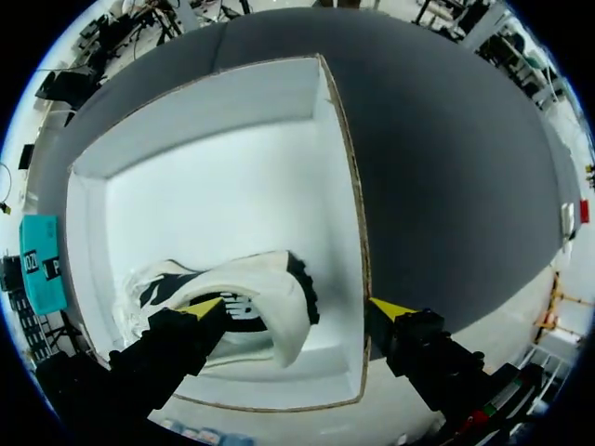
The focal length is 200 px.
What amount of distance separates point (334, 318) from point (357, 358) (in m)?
0.080

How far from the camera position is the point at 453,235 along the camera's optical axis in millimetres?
214

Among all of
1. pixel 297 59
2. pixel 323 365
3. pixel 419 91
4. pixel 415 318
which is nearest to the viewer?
pixel 415 318

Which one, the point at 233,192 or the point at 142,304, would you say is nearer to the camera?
the point at 142,304

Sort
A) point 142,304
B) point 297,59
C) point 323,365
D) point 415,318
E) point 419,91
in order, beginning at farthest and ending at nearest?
point 419,91 → point 323,365 → point 142,304 → point 297,59 → point 415,318

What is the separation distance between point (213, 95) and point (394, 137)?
0.220m

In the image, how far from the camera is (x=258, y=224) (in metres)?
0.216

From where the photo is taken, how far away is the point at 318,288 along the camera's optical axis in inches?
8.36

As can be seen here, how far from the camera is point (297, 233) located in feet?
0.698

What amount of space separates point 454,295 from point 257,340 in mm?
279

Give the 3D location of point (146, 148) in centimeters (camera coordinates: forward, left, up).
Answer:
(19.7, 21.2, 11.2)

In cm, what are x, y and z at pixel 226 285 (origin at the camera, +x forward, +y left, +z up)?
(13.4, 5.3, -4.2)

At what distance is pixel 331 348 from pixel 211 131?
1.028ft

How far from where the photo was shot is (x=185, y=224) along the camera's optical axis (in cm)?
21.9

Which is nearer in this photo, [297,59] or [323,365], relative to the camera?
[297,59]

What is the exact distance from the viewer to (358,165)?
0.217 metres

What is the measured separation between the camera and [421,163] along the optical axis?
0.216m

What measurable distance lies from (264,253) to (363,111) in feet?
0.723

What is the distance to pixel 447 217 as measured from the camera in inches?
8.44

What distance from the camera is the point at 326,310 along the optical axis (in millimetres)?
212

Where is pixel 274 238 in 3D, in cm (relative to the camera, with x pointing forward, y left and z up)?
(21.4, 2.6, -1.1)

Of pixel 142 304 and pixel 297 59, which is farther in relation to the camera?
pixel 142 304

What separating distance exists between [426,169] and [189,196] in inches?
12.30
